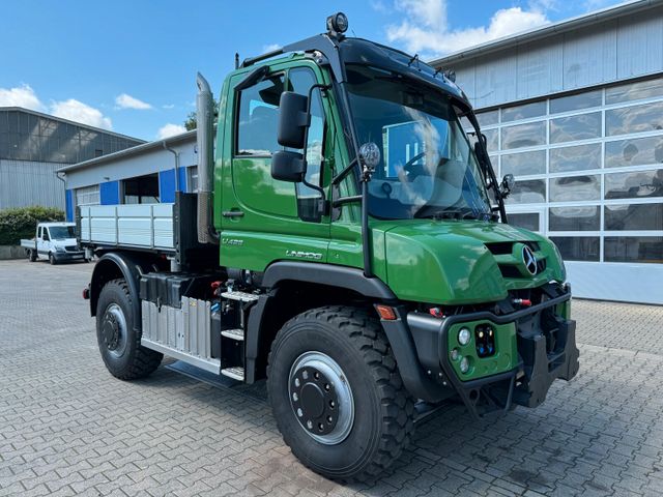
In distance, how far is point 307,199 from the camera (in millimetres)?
3408

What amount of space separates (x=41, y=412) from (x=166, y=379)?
126 centimetres

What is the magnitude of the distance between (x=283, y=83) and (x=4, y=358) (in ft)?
18.2

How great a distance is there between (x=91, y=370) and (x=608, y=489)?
211 inches

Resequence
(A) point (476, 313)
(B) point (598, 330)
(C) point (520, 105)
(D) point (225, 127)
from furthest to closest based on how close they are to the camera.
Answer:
(C) point (520, 105)
(B) point (598, 330)
(D) point (225, 127)
(A) point (476, 313)

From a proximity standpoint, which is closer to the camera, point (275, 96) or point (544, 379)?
point (544, 379)

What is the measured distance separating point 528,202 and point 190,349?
945 centimetres

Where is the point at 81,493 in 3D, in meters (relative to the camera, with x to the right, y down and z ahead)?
(-1.60, 1.56, 3.13)

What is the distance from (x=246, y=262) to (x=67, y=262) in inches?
953

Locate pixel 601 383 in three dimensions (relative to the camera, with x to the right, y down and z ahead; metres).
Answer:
(2.95, 1.48, 5.36)

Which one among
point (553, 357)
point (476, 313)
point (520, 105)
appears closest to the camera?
point (476, 313)

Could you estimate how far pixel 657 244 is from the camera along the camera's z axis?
959 cm

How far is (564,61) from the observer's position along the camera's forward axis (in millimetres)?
10453

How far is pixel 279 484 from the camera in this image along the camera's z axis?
3.22 meters

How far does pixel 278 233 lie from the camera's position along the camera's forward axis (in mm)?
3625

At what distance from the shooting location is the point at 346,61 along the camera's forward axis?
3.23m

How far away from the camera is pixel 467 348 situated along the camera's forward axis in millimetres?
2740

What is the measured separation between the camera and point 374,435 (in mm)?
2891

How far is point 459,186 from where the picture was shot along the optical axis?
3.84 m

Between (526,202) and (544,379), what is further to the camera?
(526,202)

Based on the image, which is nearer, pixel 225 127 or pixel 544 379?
pixel 544 379

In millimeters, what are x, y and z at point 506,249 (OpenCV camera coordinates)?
(1134, 3, 3184)

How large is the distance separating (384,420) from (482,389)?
2.14 ft
